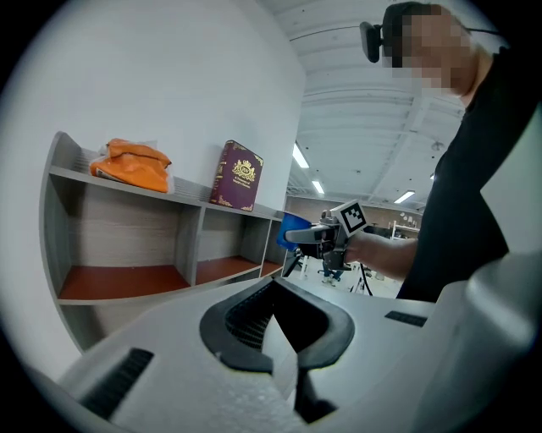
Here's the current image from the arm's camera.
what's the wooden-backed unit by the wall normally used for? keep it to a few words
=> Storing or displaying items
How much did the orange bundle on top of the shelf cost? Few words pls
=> Can't tell from a photo
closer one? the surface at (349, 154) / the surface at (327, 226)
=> surface at (327, 226)
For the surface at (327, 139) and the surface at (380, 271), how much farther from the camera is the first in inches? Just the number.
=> 75.6
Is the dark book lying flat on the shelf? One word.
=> No
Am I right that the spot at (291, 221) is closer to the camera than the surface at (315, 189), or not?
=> yes
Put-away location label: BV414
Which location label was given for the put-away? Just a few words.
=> Location BV414
